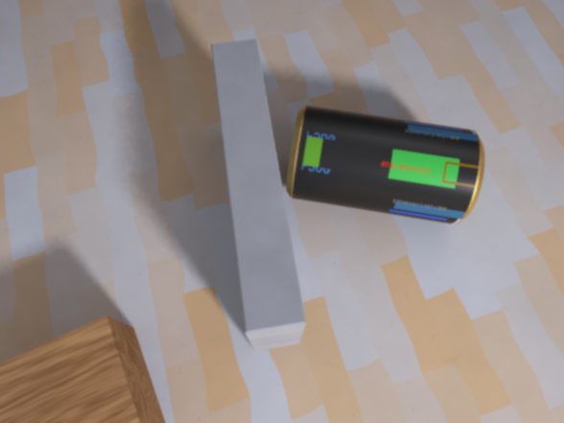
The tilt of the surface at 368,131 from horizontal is 7 degrees.
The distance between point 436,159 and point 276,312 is 14.2 cm.
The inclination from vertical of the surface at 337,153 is 65 degrees.
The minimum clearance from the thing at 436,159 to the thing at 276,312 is 0.7 cm.
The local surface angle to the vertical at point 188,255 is 90 degrees.
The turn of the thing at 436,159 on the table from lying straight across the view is 10 degrees.
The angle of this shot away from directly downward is 22 degrees.
